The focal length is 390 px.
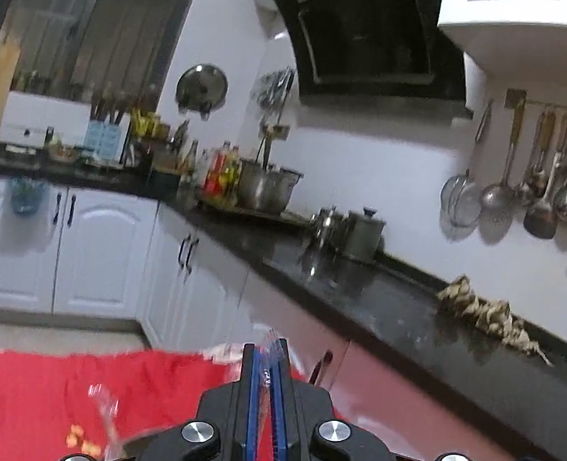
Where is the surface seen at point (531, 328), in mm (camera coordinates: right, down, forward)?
(673, 245, 862)

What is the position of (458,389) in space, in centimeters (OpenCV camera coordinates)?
(24.8, 21.5, 46.9)

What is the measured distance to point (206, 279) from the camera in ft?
3.93

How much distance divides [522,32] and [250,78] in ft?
5.88

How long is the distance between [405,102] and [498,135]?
15.69 inches

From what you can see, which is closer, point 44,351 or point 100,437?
point 100,437

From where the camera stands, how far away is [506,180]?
3.283ft

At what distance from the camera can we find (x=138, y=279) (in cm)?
168.8

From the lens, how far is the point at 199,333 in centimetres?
119.4

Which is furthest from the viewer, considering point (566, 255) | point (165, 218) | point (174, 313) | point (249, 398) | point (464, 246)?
point (165, 218)

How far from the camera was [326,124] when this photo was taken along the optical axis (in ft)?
5.67

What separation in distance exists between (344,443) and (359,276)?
0.99 meters

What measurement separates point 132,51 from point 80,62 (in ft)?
1.03

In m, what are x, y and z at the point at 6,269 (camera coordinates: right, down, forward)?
(-1.175, 0.143, 1.337)

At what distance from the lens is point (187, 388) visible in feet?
1.84

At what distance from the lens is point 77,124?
1827 mm

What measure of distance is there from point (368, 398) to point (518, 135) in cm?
88.3

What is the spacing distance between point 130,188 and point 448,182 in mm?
1243

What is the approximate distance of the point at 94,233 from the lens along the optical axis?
4.988 feet

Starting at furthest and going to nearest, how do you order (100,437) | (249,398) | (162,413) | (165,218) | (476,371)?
(165,218), (476,371), (162,413), (100,437), (249,398)

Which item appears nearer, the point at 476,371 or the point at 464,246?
the point at 476,371

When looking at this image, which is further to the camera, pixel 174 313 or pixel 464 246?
pixel 174 313

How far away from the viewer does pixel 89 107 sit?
185.2 centimetres
